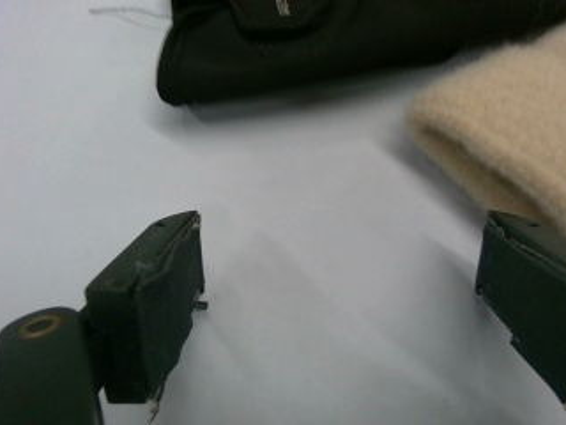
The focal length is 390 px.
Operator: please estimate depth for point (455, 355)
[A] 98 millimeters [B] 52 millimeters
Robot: [A]
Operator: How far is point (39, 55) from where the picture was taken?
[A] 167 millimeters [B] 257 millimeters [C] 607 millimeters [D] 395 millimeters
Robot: [A]
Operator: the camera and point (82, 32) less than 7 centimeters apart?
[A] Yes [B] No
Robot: [B]
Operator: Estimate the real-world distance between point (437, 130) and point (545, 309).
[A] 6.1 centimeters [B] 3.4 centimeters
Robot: [A]
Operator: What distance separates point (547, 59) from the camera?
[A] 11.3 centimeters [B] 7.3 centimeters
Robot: [A]
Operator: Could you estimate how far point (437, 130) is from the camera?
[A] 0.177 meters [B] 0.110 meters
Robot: [B]
